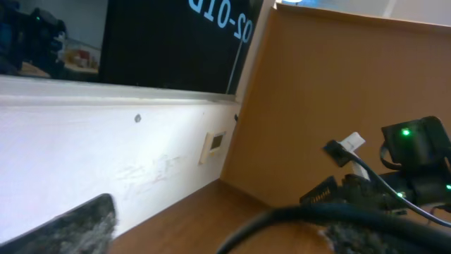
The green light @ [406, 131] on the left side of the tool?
No
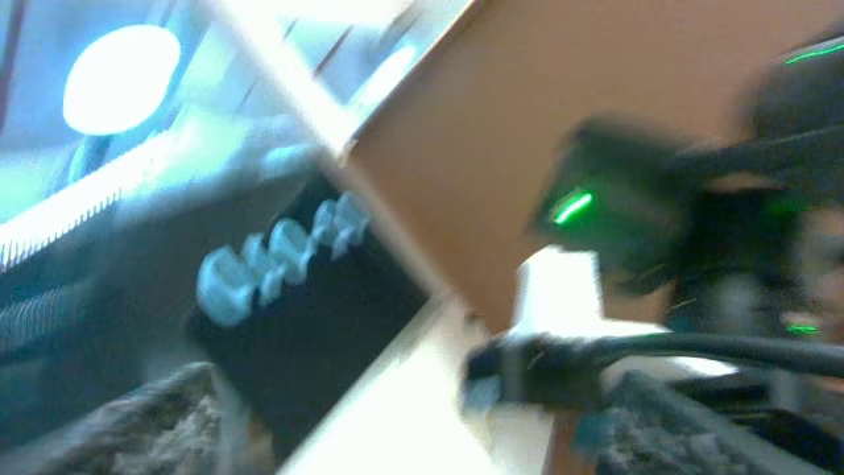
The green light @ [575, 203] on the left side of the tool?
No
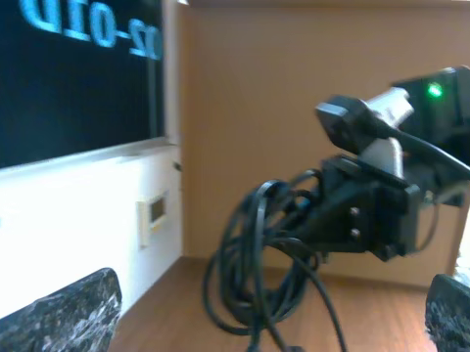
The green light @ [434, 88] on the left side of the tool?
No
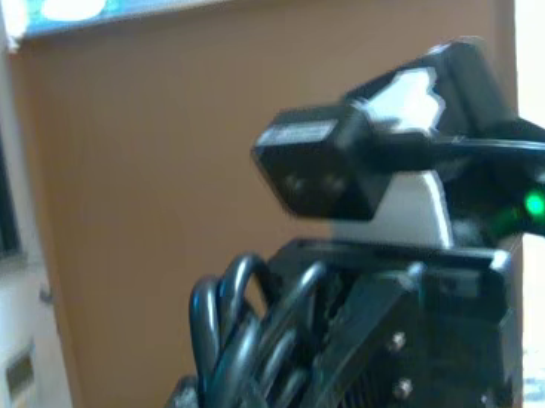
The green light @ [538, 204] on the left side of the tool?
No
